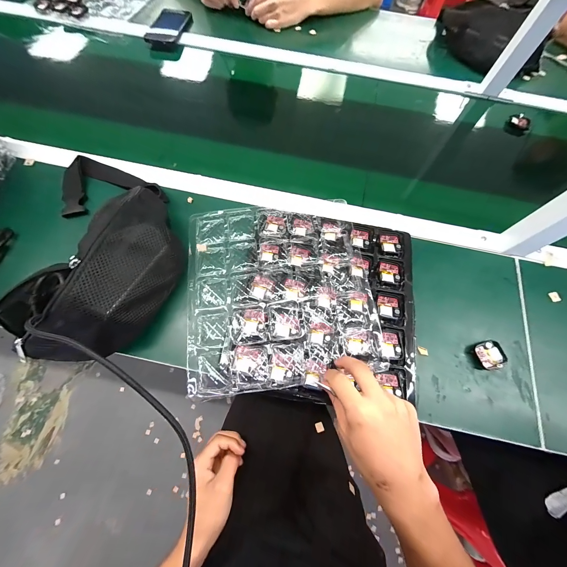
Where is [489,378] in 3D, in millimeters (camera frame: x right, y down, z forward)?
(306, 142, 374)

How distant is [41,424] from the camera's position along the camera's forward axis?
91.7 centimetres

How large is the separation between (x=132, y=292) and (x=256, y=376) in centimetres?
19.6

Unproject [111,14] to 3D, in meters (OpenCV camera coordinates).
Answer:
(-0.445, -0.696, 0.652)

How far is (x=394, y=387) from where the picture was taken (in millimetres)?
341

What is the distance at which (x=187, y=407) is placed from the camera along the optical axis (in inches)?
37.73

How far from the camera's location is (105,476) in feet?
2.83

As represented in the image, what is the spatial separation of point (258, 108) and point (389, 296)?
98.1 cm

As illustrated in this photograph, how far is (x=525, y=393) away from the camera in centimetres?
36.9

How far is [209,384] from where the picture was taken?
32.3 centimetres

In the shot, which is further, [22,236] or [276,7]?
[276,7]

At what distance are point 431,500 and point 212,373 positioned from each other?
0.27 meters

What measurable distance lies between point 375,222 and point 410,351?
0.28 metres

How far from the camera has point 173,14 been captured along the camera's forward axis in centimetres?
66.8

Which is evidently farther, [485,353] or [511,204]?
[511,204]

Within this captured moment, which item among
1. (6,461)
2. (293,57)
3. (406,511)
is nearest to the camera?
(406,511)

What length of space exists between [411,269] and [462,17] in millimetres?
732

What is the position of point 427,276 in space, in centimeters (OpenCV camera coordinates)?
(24.1, -1.2, 42.1)

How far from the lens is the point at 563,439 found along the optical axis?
357mm

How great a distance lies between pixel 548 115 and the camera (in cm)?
100.7

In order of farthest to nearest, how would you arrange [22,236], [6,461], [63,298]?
[6,461] → [22,236] → [63,298]

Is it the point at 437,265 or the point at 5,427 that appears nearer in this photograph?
the point at 437,265

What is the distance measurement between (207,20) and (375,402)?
1.00 metres
